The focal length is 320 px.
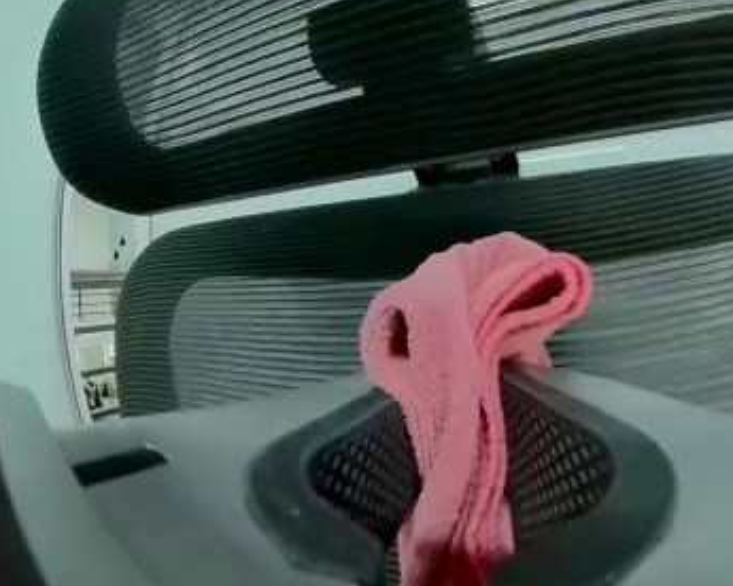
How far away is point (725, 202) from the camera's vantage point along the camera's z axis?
0.249 feet

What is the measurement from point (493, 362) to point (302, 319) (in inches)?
4.75

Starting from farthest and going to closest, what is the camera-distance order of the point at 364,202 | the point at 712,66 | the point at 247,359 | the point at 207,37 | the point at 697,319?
the point at 247,359 > the point at 364,202 > the point at 207,37 > the point at 697,319 > the point at 712,66

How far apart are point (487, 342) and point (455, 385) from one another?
0.015m

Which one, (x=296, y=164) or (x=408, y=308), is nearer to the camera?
(x=408, y=308)

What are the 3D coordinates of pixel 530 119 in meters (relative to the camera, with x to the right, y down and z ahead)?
(0.047, -0.051, 0.077)

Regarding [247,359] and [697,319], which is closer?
[697,319]

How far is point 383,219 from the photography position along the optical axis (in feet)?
0.544

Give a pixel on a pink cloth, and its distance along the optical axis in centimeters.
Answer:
(466, 415), 9.2 centimeters

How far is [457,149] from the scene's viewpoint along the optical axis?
0.094m

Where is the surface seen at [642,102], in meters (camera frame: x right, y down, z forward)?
(0.075, -0.050, 0.056)

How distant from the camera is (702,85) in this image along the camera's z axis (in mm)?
41

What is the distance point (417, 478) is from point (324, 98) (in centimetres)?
13.8

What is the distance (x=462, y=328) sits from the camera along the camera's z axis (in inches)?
3.41

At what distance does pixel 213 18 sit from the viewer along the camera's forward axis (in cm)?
10.5

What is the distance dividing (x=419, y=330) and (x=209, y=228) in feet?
0.659

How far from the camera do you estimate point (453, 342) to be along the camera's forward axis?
3.43 inches

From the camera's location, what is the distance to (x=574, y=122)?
7.0 cm
